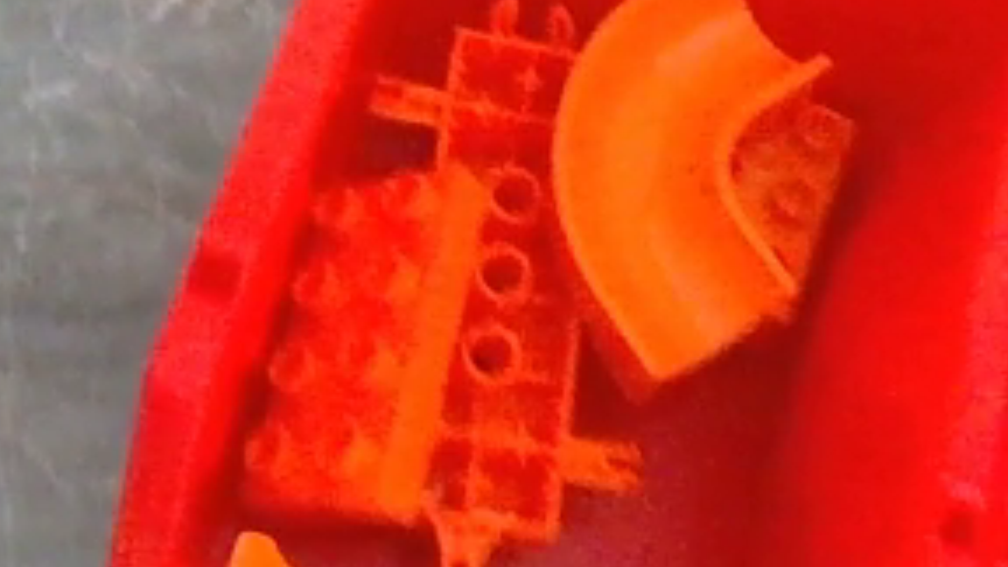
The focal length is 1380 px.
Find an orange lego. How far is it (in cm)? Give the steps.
Location: (698, 159)
Edge pixels: (612, 16), (776, 321)
Apparent size = √((776 − 612)² + (321 − 16)²) = 346 px
Actual size ≈ 6.3 cm
Distance from the camera = focal length × actual size ÷ apparent size = 1380 × 6.3 ÷ 346 = 25.1 cm
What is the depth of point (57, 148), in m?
0.279
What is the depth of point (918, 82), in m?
0.261
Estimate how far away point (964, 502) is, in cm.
19.8
